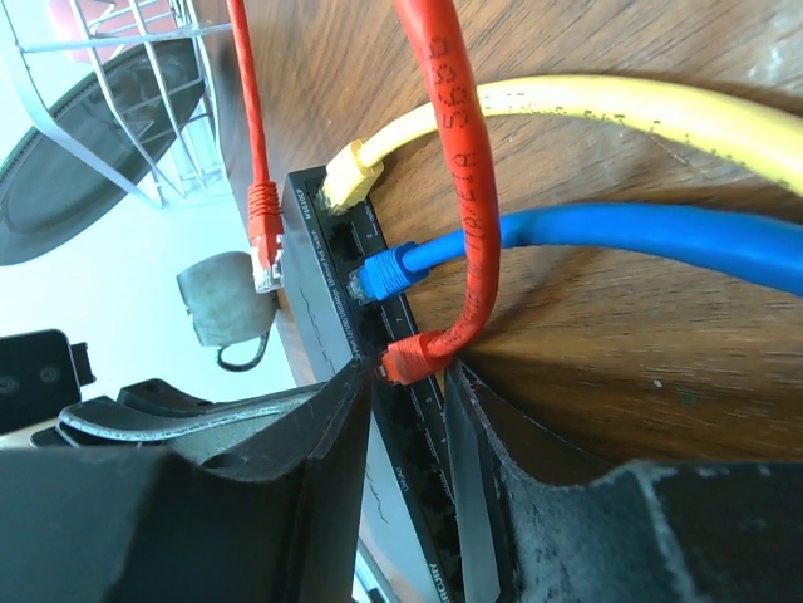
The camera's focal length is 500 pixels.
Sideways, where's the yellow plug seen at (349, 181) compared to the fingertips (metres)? 0.017 metres to the left.
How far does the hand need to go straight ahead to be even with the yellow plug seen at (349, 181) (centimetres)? About 3.9 centimetres.
